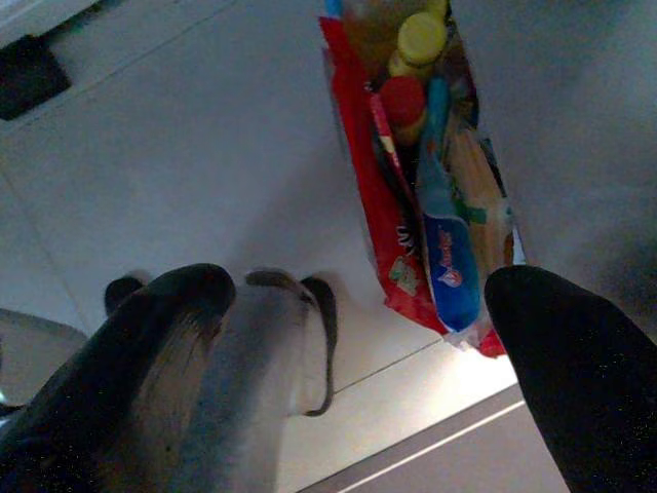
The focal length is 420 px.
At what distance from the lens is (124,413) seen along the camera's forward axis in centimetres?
5.8

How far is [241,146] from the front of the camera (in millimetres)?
603

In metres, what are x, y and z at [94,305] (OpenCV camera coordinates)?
(-0.353, 0.096, 0.626)

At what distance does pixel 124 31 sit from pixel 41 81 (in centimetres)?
13.8

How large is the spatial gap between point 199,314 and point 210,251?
0.556 m

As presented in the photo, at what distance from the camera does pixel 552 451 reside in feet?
0.250

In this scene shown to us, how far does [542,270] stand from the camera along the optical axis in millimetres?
94

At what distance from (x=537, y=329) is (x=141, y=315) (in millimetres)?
73

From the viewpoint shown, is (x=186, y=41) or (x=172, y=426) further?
(x=186, y=41)

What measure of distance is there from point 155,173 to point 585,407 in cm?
63.2

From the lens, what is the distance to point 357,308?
2.040 feet

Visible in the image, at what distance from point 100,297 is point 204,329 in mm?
631

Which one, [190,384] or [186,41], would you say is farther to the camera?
[186,41]

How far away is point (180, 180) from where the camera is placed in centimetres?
61.0

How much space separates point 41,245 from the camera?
0.623 m

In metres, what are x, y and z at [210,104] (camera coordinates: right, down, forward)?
(-0.170, -0.198, 0.599)

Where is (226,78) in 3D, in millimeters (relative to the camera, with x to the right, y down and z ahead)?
(-147, -234, 595)

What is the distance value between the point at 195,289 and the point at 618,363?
0.243ft

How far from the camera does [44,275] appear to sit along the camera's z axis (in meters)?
0.626

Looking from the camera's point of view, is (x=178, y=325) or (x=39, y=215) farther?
(x=39, y=215)

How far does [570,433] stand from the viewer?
6.9cm
